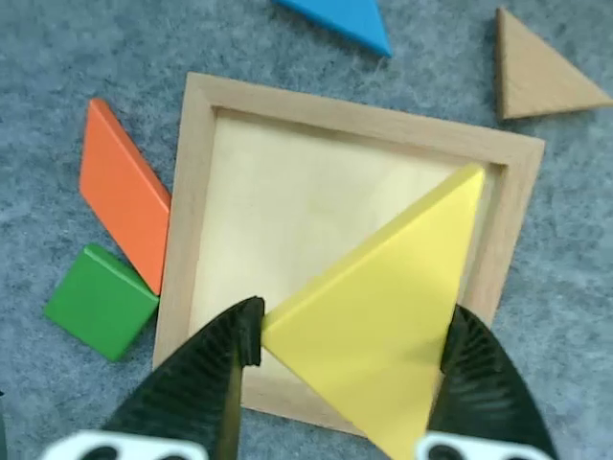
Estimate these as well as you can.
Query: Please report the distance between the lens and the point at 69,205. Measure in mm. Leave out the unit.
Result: 171
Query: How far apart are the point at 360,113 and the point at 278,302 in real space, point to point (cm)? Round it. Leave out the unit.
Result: 8
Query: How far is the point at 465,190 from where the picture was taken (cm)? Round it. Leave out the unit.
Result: 10
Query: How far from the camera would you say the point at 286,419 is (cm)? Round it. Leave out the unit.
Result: 18
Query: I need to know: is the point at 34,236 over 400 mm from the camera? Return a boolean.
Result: False
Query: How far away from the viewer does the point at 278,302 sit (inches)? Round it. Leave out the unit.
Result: 7
